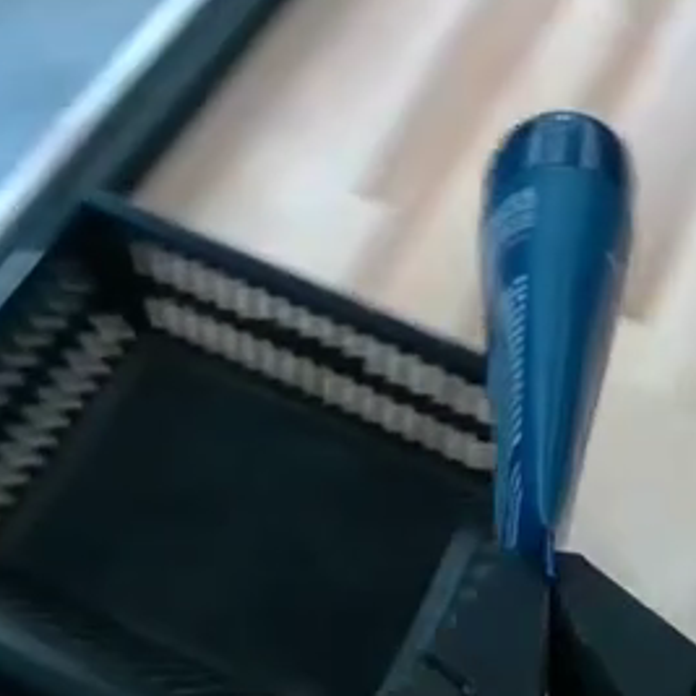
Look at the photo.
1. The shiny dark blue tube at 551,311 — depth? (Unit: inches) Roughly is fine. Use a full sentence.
Relative to the camera, the shiny dark blue tube at 551,311 sits at a depth of 5 inches.
